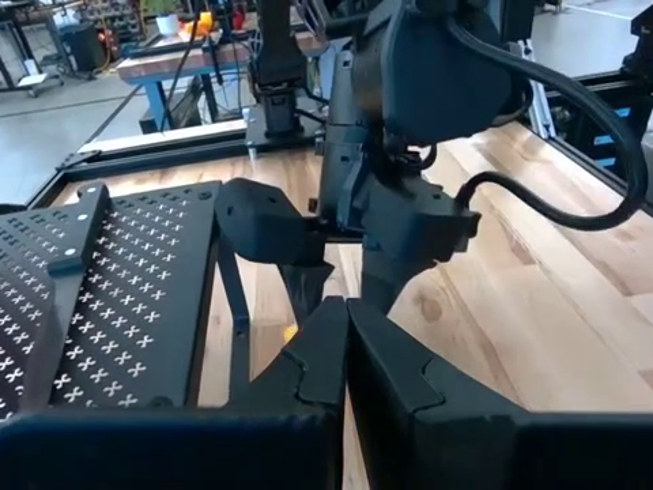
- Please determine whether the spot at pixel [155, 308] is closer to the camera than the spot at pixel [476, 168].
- Yes
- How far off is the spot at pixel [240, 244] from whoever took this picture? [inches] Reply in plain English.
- I'd say 10.2in.
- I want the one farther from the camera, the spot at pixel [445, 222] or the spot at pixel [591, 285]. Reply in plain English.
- The spot at pixel [591, 285] is more distant.
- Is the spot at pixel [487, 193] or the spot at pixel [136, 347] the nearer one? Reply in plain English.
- Closer: the spot at pixel [136, 347]
